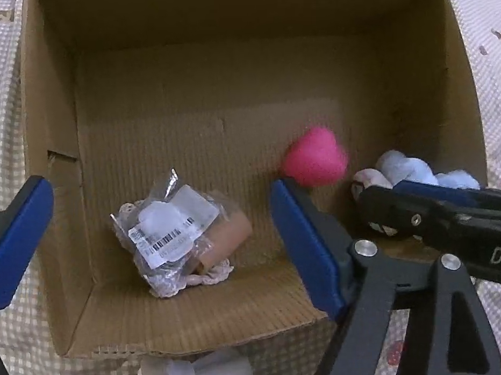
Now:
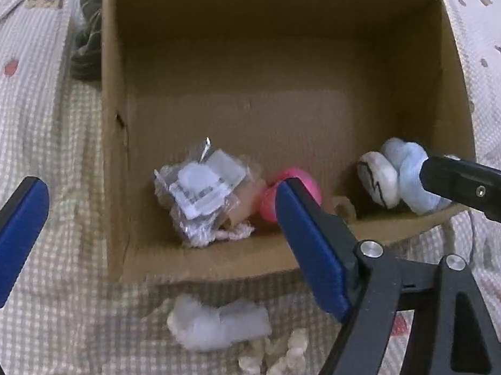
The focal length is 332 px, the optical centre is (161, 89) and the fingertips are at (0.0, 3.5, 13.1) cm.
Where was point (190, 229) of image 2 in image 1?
[155, 279]
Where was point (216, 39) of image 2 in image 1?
[181, 48]
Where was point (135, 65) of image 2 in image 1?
[88, 84]
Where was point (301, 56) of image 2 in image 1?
[282, 60]
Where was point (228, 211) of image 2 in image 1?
[200, 256]
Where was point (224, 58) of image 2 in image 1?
[191, 69]
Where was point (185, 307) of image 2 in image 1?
[153, 369]
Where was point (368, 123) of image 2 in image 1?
[363, 132]
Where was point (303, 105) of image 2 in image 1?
[286, 119]
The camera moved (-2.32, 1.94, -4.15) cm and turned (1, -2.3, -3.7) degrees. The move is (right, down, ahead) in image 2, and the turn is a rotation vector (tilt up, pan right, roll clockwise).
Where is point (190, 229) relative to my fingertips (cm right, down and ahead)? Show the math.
Match in image 1: (155, 279)
Lens distortion: too large to triangulate
Depth by eye: about 21.6 cm
Right of the camera: about 2.0 cm
Down from the camera: about 9.8 cm
Offset = (right, down, depth) - fingertips = (2.0, 9.8, 21.6) - (0.0, 3.5, 13.1) = (2.0, 6.3, 8.5) cm
Between the fingers? no
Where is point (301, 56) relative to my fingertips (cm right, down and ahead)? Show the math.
Match in image 1: (282, 60)
Lens distortion: too large to triangulate
Depth by eye: about 29.2 cm
Right of the camera: about 13.1 cm
Down from the camera: about -3.2 cm
Offset = (right, down, depth) - fingertips = (13.1, -3.2, 29.2) - (0.0, 3.5, 13.1) = (13.1, -6.7, 16.1) cm
Between the fingers? no
